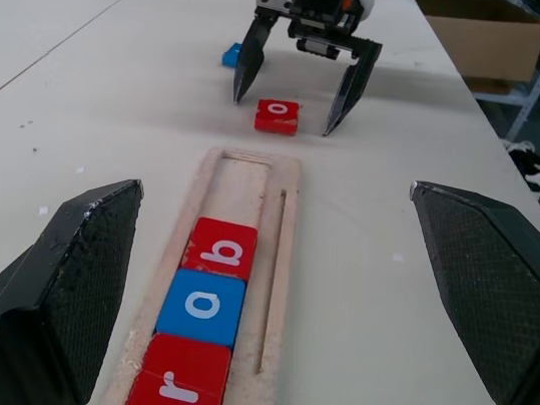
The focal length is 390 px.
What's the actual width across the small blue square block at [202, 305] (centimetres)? 3.1
